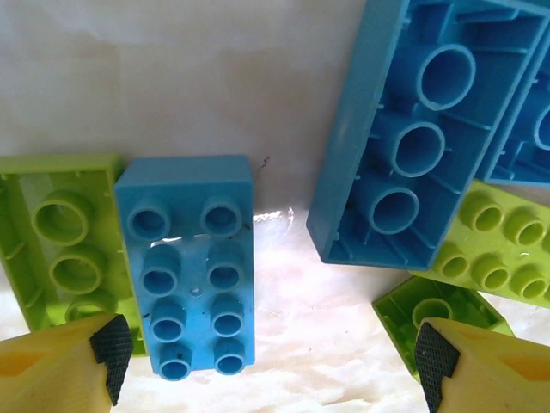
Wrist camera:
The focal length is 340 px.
Q1. The surface at column 309, row 214 from the upturned lime brick at column 60, row 241, distance, in mm? Leave out the unit.
A1. 68

Q2. what is distance of the surface at column 426, row 323 to the camera
Give it in mm. Leave out the unit.
A2. 89

Q3. Measure the straight-line distance from the bigger upturned blue brick at column 404, row 146 to the surface at column 370, row 390. Give it in mm. Leave out the unit.
A3. 121

Q4. For this image, is the surface at column 208, row 86 less than 100 millimeters away from the camera? Reply YES or NO.
A4. YES

Q5. Estimate depth: the upturned lime brick at column 60, row 241. Give it in mm. Leave out the unit.
A5. 86

Q6. Does the camera see the surface at column 370, row 390 from a shorter distance than the bigger upturned blue brick at column 404, row 146? Reply YES or NO.
A6. NO

Q7. Give an estimate of the distance between the surface at column 115, row 44 and the surface at column 317, row 58. Give it in mm. Leave out the unit.
A7. 49

